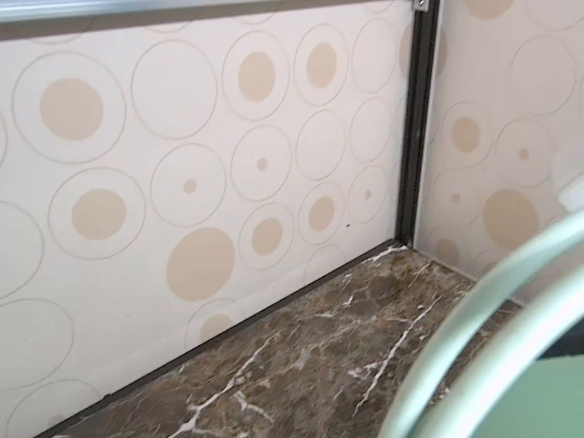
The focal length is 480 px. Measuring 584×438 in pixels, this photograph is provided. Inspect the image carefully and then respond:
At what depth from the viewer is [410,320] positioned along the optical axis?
0.72m

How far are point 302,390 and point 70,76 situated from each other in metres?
0.41

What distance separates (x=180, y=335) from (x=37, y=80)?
35.2 centimetres

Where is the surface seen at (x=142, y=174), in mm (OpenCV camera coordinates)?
(-167, -45, 608)

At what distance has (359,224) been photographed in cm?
89.3

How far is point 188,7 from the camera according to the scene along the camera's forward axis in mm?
577

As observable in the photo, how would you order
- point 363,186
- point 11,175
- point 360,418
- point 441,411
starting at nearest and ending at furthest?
point 441,411
point 11,175
point 360,418
point 363,186

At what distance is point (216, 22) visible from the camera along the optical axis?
0.60 m

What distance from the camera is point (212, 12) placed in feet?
1.95

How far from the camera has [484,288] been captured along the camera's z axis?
0.08 metres

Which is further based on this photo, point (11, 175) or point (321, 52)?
point (321, 52)

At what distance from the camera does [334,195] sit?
2.713 ft

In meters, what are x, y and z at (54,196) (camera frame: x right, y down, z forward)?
(-0.240, -0.018, 0.557)

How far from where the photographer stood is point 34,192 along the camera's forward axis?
0.54 metres

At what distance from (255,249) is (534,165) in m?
0.45

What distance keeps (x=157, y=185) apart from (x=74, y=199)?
3.56 inches

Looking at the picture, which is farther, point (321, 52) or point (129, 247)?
point (321, 52)

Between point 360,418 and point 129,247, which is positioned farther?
point 129,247

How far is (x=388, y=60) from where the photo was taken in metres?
0.80

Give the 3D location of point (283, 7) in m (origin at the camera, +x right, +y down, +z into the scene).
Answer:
(-0.004, -0.247, 0.648)

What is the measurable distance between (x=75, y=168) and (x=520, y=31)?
612 mm

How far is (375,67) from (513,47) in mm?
212

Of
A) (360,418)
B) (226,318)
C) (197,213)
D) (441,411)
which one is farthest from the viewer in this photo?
(226,318)
